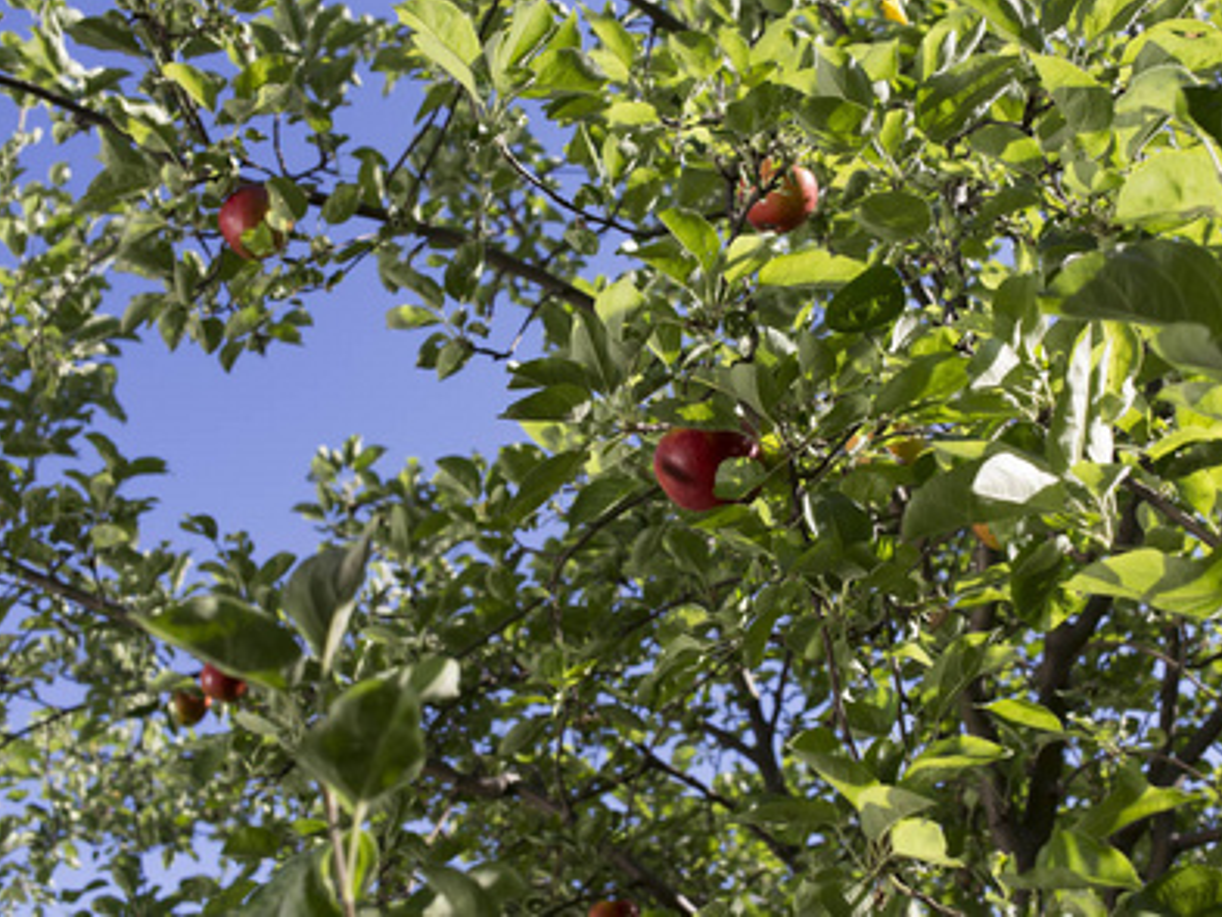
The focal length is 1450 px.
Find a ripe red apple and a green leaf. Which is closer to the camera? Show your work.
Ripe red apple: at (698, 464), depth ≈ 102.4 cm
Green leaf: at (1176, 579), depth ≈ 67.8 cm
Comparison: 67.8 < 102.4
Closer to the camera: green leaf
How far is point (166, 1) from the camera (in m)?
1.329
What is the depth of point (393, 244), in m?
1.285
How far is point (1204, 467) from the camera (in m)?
0.802
